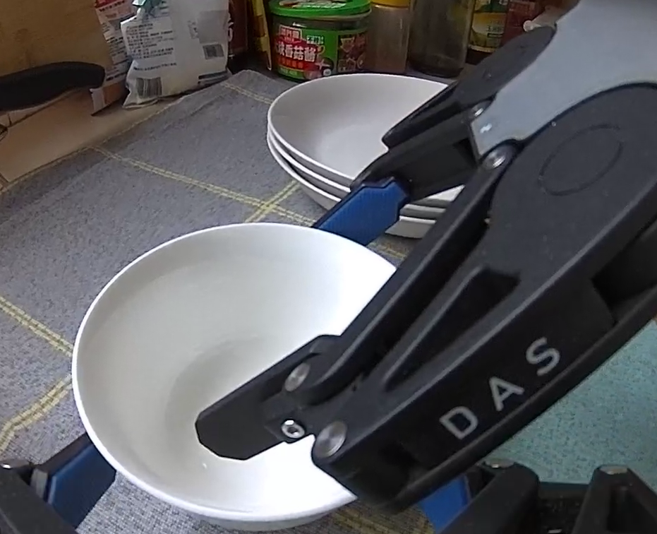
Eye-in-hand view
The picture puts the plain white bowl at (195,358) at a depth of 17.6 centimeters.
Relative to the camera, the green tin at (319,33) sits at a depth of 46.5 centimeters.
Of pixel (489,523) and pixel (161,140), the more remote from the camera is pixel (161,140).
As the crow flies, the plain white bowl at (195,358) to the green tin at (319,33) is 38.7 centimeters.
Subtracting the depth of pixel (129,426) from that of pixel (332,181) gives 13.1 centimeters.
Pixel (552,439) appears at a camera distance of 20.5 centimeters.
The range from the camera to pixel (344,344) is 10.0 centimeters.
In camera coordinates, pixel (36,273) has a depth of 25.6 centimeters.
